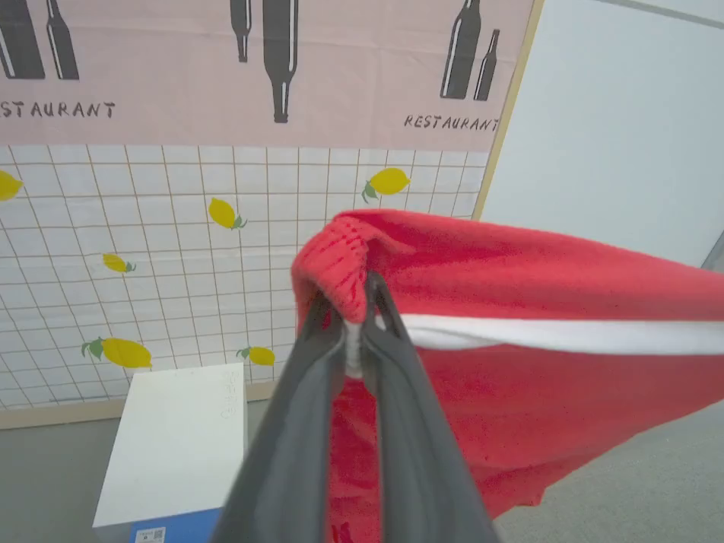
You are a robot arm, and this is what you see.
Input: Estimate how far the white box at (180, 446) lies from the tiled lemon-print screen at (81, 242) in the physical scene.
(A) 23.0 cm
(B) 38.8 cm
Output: B
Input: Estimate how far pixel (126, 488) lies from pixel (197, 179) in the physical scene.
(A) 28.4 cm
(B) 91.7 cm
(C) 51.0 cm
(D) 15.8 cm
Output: C
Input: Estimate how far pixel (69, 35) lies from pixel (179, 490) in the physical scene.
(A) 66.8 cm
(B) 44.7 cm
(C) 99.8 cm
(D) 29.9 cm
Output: A
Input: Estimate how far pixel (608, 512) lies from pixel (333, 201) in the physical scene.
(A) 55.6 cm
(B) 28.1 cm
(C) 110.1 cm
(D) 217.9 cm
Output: A
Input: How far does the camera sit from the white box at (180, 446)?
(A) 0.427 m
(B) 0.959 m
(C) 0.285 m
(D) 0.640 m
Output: D
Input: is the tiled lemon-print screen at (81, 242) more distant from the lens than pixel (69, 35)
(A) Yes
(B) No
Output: A
